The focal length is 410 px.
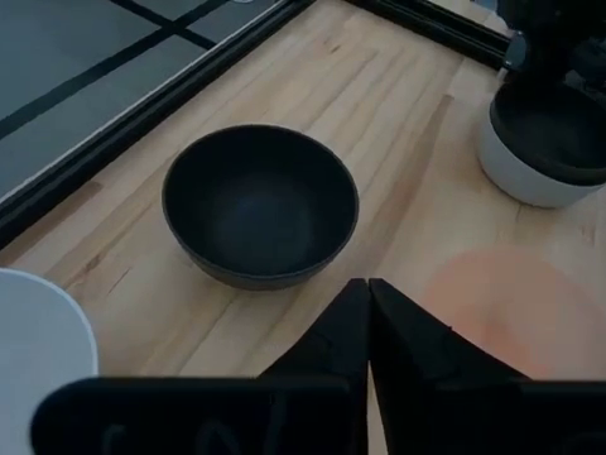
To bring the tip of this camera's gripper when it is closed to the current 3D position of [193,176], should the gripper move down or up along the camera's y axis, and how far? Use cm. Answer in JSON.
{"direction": "up", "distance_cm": 6.2}

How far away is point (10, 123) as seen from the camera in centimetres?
167.2

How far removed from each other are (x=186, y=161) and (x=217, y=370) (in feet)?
0.544

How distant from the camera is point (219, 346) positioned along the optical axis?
12.71 inches

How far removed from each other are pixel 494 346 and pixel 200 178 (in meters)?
0.298

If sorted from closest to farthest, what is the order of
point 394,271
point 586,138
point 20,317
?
point 20,317
point 394,271
point 586,138

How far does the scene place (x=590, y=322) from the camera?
1.044ft

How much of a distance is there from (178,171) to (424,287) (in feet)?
0.785

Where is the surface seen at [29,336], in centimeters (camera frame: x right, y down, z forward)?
(-18.6, 7.5, 29.2)

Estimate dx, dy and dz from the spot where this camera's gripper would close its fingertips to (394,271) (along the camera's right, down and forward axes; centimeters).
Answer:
(6.8, 2.1, 27.5)

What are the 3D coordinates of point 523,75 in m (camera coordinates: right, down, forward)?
(0.266, -0.184, 0.472)

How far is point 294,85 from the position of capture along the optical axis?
519mm

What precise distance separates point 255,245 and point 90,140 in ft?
0.632

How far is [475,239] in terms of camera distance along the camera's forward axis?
41.9cm

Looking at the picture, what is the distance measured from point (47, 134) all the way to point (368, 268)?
1.701 meters

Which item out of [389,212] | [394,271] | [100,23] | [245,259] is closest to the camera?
[245,259]

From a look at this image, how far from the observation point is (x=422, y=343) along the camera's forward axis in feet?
0.223

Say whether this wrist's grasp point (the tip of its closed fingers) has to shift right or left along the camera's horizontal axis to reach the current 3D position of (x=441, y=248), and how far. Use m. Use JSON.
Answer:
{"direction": "right", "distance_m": 0.122}

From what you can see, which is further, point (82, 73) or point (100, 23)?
point (100, 23)

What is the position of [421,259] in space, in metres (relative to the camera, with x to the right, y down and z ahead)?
(0.117, 0.032, 0.394)

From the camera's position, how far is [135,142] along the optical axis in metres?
0.430

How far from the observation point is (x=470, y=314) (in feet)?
1.206

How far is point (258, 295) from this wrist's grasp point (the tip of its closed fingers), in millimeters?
252

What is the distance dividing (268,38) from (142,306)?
419 millimetres

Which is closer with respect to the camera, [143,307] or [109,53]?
[143,307]

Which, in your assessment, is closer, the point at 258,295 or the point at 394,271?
the point at 258,295

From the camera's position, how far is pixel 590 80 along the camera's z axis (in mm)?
378
